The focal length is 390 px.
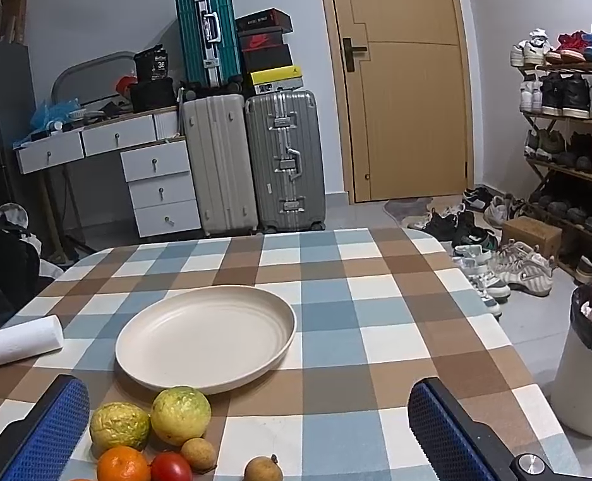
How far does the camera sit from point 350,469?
0.25m

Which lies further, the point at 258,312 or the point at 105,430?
the point at 258,312

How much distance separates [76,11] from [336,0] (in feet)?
5.76

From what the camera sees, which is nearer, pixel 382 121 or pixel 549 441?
pixel 549 441

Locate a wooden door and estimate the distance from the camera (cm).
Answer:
(395, 46), 239.1 cm

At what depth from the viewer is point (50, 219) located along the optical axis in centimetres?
216.0

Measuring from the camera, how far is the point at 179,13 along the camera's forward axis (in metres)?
1.74

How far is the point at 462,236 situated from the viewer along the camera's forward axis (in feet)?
5.97

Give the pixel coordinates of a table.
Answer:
(388,375)

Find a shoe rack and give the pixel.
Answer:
[584, 141]

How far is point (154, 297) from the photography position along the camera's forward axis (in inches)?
21.39

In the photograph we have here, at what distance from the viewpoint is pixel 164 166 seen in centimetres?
194.0

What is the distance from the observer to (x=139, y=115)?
185.3 centimetres

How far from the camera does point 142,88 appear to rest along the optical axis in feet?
6.08

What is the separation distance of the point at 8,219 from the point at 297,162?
4.563 ft

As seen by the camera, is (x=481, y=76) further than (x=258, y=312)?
Yes

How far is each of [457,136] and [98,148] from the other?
2.42m

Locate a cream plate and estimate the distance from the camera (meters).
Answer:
(205, 337), 0.427 meters

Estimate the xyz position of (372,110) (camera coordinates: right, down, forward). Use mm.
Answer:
(537, -890, 2538)

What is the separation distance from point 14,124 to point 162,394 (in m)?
2.41

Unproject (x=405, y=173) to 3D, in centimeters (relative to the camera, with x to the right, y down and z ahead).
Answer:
(80.3, -49.1, 272.5)
